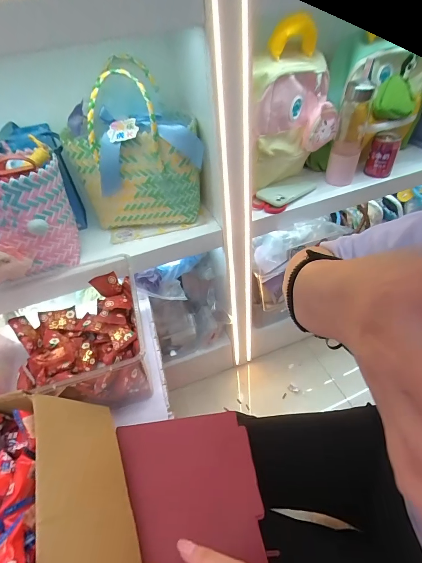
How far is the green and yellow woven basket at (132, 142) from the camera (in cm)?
61.2
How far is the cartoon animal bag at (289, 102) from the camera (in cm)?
65.9
